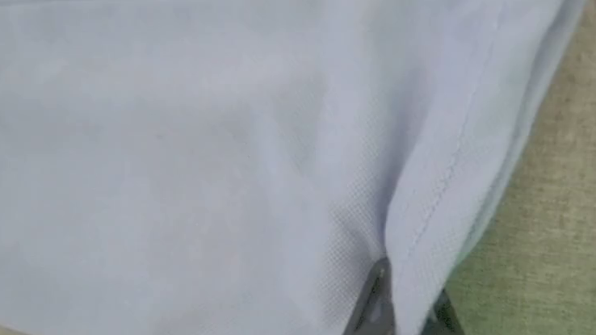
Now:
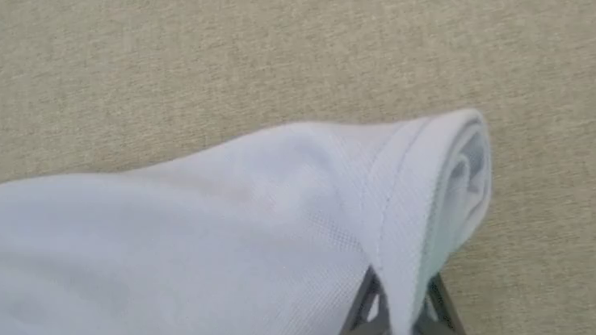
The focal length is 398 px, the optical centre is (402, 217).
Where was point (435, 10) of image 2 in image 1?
out of view
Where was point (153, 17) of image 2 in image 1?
out of view
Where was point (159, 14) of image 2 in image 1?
out of view
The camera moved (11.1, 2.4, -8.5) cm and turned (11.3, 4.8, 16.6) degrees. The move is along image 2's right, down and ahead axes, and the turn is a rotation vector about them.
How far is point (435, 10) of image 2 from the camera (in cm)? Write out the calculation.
In image 1: out of view, so can't triangulate
Estimated depth ≈ 18.8 cm
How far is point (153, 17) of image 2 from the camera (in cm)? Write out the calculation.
In image 1: out of view, so can't triangulate
Estimated depth ≈ 21.1 cm
